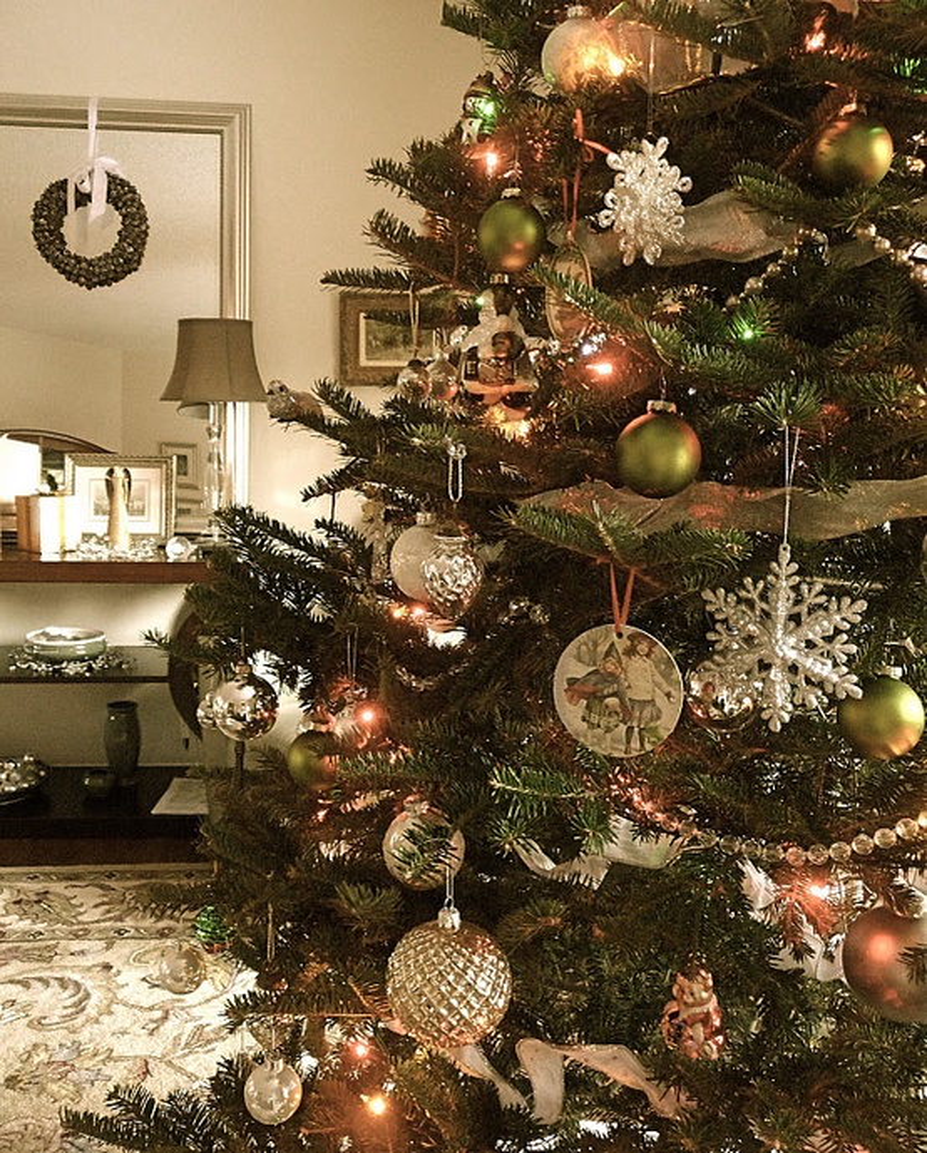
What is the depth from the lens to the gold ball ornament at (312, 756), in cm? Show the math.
Opposite edges: (313, 729), (313, 791)
Real size across the view ≈ 5.7 cm
Size in pixels = 791 − 729 = 62 px
Focal length ≈ 1080 px
Depth = focal length × real size / size in pixels = 1080 × 5.7 / 62 = 99.3 cm
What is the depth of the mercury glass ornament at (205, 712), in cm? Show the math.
Opposite edges: (208, 691), (211, 729)
Real size across the view ≈ 3.8 cm
Size in pixels = √((211 − 208)² + (729 − 691)²) = 38 px
Depth = focal length × real size / size in pixels = 1080 × 3.8 / 38 = 108.0 cm
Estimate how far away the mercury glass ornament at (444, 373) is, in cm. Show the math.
Opposite edges: (440, 351), (444, 402)
Real size across the view ≈ 5.2 cm
Size in pixels = √((444 − 440)² + (402 − 351)²) = 51 px
Depth = focal length × real size / size in pixels = 1080 × 5.2 / 51 = 110.1 cm
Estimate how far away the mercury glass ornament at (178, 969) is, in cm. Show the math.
Opposite edges: (182, 943), (182, 994)
Real size across the view ≈ 5.2 cm
Size in pixels = 994 − 943 = 51 px
Depth = focal length × real size / size in pixels = 1080 × 5.2 / 51 = 110.1 cm
